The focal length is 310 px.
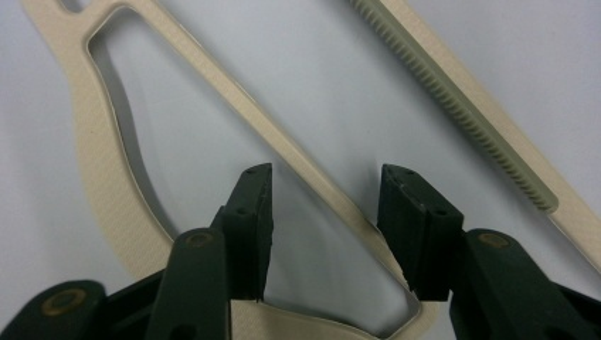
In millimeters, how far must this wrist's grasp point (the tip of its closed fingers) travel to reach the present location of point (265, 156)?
26

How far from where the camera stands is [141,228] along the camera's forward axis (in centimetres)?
9.8

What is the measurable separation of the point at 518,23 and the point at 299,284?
0.115 meters

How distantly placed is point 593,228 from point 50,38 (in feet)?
0.623

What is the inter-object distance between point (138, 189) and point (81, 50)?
48 mm

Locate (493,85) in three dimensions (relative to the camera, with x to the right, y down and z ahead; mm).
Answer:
(66, -29, 103)

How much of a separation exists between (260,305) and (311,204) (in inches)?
1.51

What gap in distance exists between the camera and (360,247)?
105mm

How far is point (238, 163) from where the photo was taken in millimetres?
102

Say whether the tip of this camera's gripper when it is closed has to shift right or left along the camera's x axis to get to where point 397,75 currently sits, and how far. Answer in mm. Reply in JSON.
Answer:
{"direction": "right", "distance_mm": 24}

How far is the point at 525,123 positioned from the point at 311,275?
9.0 cm

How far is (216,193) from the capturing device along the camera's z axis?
0.337ft

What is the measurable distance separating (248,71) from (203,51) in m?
0.016

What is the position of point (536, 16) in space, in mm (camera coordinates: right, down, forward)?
(79, -52, 102)

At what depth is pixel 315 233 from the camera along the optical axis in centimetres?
10.4

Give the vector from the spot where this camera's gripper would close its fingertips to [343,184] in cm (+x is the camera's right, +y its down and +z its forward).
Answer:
(0.6, -0.3, -0.9)

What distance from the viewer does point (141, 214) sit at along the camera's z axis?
0.101m

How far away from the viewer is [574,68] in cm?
10.4

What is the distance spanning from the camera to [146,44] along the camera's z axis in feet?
0.325

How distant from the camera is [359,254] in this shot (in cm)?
10.5

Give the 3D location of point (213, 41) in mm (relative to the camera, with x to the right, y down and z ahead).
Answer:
(-28, -42, 100)

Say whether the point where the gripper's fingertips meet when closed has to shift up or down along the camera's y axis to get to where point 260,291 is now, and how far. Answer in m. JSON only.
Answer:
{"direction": "down", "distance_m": 0.019}
